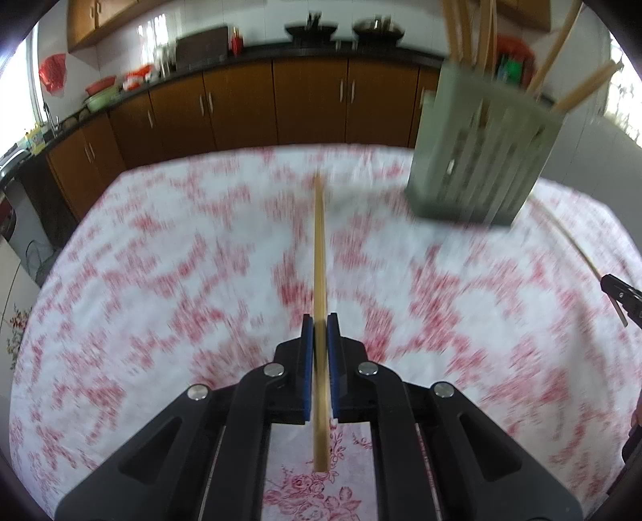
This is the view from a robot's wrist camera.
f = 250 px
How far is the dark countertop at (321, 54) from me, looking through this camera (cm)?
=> 87.1 centimetres
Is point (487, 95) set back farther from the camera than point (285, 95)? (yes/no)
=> No
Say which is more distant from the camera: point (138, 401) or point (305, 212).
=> Point (305, 212)
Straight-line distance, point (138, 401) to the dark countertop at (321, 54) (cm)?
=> 132.9 centimetres
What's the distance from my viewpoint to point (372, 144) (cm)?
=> 125.9 centimetres
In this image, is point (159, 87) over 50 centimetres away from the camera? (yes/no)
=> Yes
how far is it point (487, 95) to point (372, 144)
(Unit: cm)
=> 128.3 centimetres
